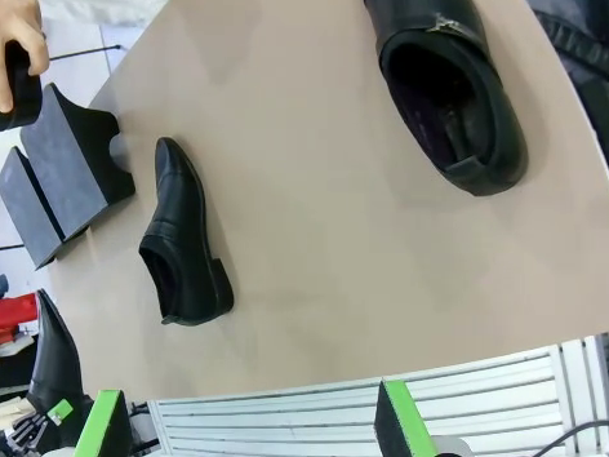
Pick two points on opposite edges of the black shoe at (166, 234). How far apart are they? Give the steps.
True size ~ 9.3 cm
Edge pixels: (140, 242), (205, 224)
Apparent size = sqrt((205 - 140)**2 + (242 - 224)**2) = 67 px
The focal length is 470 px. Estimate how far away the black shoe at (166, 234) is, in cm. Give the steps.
Distance from the camera = focal length * true size / apparent size = 470 * 9.3 / 67 = 65.2 cm
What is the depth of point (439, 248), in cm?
41.7
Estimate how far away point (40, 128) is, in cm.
80.8
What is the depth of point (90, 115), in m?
0.770
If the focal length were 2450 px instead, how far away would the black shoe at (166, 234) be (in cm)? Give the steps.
Distance from the camera = focal length * true size / apparent size = 2450 * 9.3 / 67 = 340.1 cm
